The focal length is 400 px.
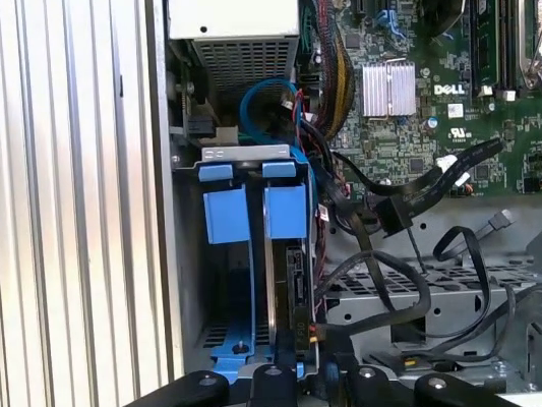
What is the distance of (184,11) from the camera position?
0.19m

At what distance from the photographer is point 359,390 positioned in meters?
0.10

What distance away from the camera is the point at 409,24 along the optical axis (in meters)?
0.34

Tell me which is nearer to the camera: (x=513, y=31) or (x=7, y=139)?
(x=513, y=31)

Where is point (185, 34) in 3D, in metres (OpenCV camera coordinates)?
(-0.040, -0.080, 0.193)

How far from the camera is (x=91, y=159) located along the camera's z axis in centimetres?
36.1

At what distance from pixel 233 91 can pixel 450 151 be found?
0.631 feet

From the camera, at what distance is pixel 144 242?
36.2 cm

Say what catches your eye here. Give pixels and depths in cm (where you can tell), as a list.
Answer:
- green motherboard (482, 126): 34.1 cm
- disk (294, 277): 21.0 cm
- blocky black connector (393, 217)

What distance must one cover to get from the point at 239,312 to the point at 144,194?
13.9 cm

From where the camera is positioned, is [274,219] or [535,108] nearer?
[274,219]

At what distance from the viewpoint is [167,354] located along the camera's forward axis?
19.5 centimetres

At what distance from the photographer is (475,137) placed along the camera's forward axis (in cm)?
34.2

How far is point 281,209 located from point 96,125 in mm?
236

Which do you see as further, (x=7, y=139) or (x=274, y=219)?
(x=7, y=139)

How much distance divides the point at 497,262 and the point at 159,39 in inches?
13.09

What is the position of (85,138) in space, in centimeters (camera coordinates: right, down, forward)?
(-16.4, -5.7, 36.1)

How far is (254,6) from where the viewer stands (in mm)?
194
